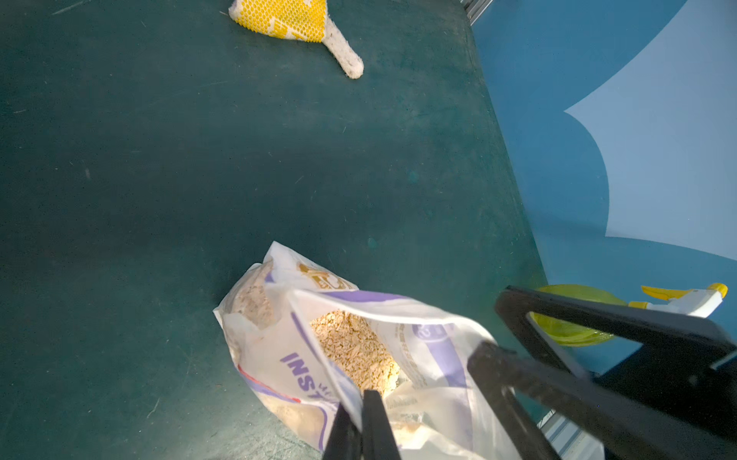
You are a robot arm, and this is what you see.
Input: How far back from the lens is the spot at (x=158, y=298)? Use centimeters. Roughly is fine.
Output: I'd estimate 22 centimeters.
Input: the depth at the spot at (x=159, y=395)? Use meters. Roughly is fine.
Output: The depth is 0.21 meters.
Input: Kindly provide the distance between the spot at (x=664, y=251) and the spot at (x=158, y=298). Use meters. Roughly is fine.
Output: My estimate is 0.65 meters.
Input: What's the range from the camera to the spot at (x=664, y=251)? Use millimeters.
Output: I'd estimate 385 millimeters.
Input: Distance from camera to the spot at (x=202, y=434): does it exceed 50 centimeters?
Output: no
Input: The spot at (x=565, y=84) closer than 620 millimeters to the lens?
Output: yes
